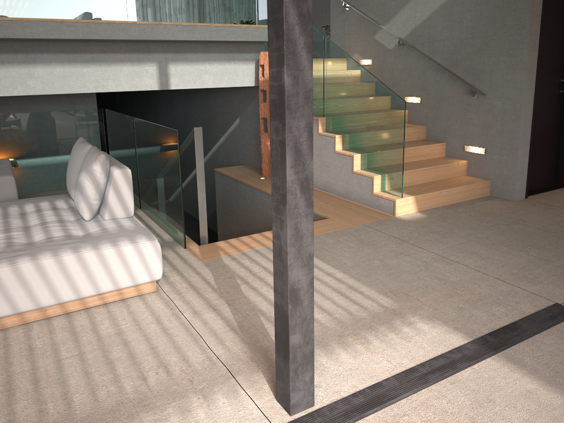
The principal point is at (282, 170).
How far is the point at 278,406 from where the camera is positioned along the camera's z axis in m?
2.12

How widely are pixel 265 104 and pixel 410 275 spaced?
139 inches

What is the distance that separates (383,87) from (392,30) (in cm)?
198

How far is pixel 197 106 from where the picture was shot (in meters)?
8.95

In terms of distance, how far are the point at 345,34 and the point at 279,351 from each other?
19.6ft

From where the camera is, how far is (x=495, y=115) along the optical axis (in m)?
5.26

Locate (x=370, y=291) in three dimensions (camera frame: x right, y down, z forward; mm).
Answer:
(580, 790, 3193)

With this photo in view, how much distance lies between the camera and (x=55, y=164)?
19.5ft

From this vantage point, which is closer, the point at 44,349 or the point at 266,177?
the point at 44,349

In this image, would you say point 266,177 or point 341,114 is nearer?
point 341,114

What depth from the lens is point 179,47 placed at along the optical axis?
5.96 metres

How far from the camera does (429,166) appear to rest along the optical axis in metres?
5.36

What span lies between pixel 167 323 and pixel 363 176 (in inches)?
112

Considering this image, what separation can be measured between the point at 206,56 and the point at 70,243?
12.1 feet

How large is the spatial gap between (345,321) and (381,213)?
85.8 inches

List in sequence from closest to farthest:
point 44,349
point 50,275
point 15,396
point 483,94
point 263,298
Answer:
point 15,396 → point 44,349 → point 50,275 → point 263,298 → point 483,94

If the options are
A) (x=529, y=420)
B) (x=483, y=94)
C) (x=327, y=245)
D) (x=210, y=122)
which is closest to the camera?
(x=529, y=420)

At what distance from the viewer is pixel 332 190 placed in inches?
221

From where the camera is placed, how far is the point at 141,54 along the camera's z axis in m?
5.74

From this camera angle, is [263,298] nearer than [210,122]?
Yes

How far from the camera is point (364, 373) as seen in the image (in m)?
2.34

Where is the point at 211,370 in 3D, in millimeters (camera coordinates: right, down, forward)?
(-344, 979, 2386)

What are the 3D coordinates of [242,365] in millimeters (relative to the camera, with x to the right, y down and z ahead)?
(-196, 970, 2416)
